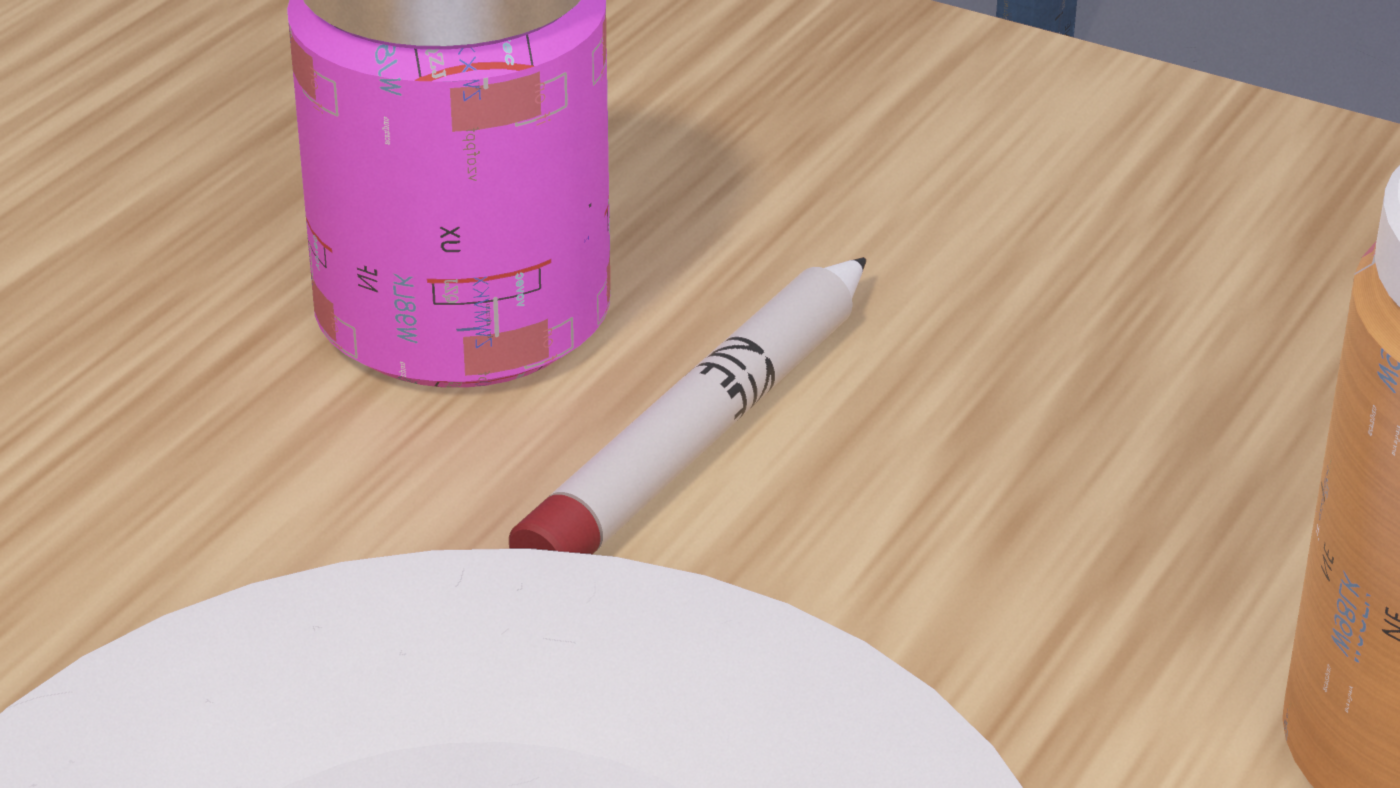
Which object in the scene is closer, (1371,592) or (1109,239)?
(1371,592)

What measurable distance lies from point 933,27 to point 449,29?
0.234 m

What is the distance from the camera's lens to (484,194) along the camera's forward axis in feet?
2.021

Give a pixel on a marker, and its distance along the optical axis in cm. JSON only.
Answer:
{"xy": [691, 415], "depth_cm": 62.0}

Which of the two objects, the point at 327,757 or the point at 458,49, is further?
the point at 458,49

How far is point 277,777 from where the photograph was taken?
21.21 inches

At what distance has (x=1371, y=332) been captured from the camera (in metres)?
0.484

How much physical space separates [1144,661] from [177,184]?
290 millimetres

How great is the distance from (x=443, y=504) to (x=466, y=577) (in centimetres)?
4.5

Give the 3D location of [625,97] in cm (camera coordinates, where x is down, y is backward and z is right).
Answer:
(-8.0, -76.2, -2.0)

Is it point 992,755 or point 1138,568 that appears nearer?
point 992,755

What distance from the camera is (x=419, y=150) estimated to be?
60.9cm

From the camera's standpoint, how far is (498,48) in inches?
23.70

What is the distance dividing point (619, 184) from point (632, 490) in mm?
144

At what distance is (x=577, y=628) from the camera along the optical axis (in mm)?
564

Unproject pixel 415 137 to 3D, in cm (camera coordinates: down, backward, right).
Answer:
(-5.5, -60.7, -6.1)

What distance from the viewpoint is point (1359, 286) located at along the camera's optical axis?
1.621 feet

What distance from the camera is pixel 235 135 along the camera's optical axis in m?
0.745
